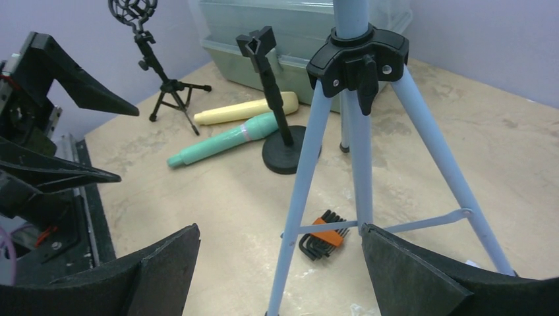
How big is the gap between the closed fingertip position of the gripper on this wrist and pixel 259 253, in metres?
0.292

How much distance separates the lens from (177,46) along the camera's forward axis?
2.570 feet

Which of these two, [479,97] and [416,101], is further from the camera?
[479,97]

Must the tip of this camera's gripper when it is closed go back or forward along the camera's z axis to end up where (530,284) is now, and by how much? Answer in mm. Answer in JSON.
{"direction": "back", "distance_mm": 99}

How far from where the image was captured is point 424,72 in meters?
0.587

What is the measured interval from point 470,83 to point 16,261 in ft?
2.949

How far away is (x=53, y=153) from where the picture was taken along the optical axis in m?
0.330

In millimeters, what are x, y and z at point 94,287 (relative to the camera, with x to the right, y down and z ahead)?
(-43, 29, 64)

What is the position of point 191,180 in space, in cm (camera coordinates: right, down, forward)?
(-17.8, 3.7, 54.8)

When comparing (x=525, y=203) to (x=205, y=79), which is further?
(x=205, y=79)

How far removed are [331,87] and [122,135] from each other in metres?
0.684

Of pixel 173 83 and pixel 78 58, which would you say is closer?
pixel 173 83

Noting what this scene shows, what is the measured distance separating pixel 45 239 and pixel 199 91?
459mm

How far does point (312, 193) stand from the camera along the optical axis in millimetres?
463

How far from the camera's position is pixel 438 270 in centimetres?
7.8

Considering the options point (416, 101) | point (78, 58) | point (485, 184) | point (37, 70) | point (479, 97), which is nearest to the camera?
point (416, 101)

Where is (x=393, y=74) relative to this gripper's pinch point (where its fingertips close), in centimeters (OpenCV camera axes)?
(7.0, -9.0, 2.9)

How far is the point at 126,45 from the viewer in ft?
2.342

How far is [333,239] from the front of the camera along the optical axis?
39.1cm

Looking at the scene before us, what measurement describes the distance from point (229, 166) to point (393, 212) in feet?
0.994

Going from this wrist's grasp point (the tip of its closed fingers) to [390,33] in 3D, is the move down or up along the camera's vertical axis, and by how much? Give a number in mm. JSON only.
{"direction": "up", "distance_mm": 113}

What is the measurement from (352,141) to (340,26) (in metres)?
0.098

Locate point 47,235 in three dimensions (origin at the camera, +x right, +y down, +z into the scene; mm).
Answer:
(-446, 139, 531)

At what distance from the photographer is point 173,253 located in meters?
0.109

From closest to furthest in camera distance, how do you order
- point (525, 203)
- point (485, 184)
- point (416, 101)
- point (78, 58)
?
1. point (416, 101)
2. point (525, 203)
3. point (485, 184)
4. point (78, 58)

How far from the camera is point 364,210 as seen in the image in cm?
29.7

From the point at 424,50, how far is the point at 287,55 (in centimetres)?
29.6
